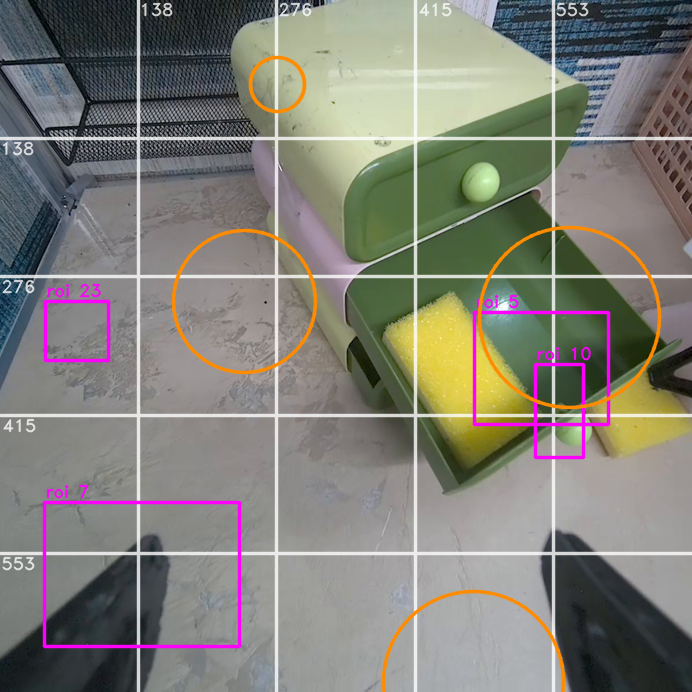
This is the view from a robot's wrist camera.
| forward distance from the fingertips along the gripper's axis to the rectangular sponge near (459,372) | 183 millimeters |
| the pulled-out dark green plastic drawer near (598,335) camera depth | 323 millimeters |
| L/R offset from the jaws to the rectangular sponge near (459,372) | 73 millimeters right |
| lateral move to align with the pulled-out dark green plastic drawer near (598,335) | 198 millimeters right |
